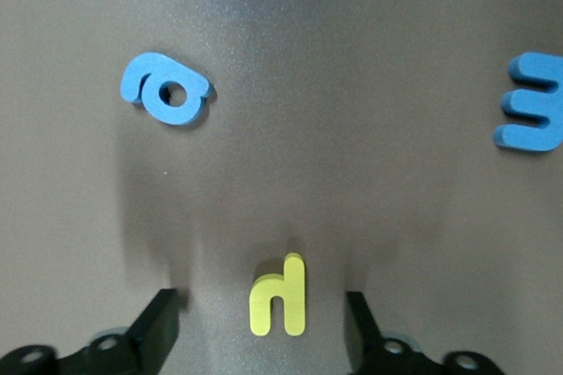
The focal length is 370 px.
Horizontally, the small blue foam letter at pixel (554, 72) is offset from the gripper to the right.
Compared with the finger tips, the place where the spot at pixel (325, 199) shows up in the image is higher.
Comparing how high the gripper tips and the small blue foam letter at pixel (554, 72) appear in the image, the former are lower.
